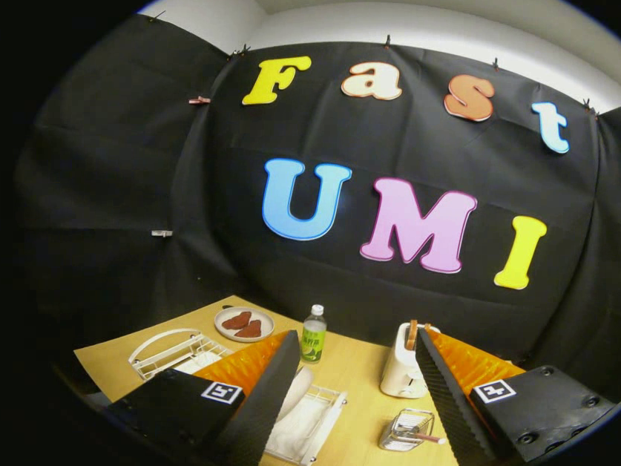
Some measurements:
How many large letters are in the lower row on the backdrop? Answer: Three letters
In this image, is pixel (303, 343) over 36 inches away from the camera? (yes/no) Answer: no
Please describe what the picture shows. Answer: A two-fingered gripper with orange and black parts faces a table holding a plate of brown food, a green-labelled bottle, white wire racks and a white toaster, before a black cloth backdrop bearing colourful letters that spell "Fast UMI".
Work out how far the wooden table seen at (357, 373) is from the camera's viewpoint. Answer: 22.4 inches
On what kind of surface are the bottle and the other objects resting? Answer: A light wooden table
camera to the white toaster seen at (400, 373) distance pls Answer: 17.0 inches
